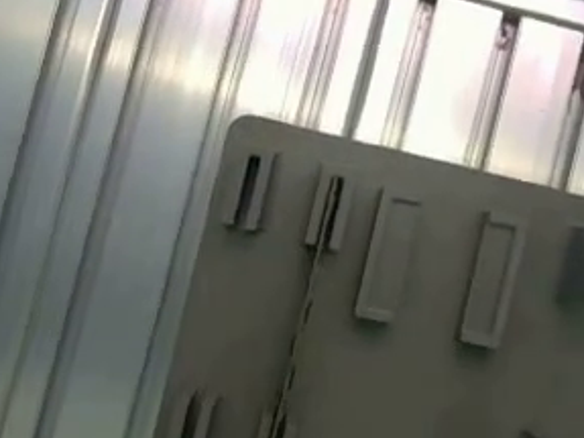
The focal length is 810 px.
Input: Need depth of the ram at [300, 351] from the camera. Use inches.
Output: 14.1
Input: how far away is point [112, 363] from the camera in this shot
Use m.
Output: 0.368
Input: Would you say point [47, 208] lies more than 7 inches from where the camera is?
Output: yes
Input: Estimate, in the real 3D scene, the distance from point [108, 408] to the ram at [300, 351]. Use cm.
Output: 9.0
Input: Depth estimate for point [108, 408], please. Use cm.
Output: 36.8
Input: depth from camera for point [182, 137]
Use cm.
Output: 36.9
